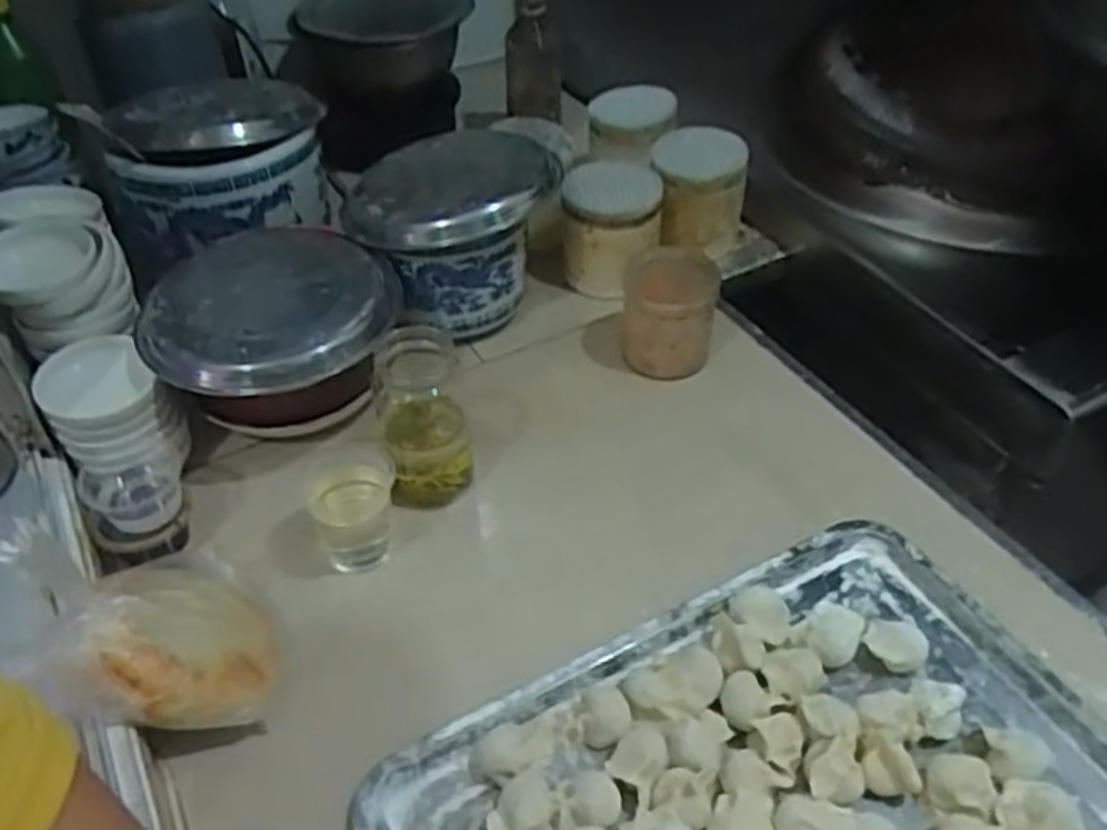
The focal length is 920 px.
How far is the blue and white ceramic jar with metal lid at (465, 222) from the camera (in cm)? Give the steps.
Edges: (349, 194), (558, 193)
Real span ≈ 19.8 cm
Span in the image = √((558 − 349)² + (194 − 193)²) = 209 px
Depth = focal length × real span / span in the image = 920 × 19.8 / 209 = 87.2 cm
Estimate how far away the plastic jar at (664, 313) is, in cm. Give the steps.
Edges: (670, 246), (670, 380)
Real span ≈ 12.4 cm
Span in the image = 380 − 246 = 134 px
Depth = focal length × real span / span in the image = 920 × 12.4 / 134 = 85.1 cm
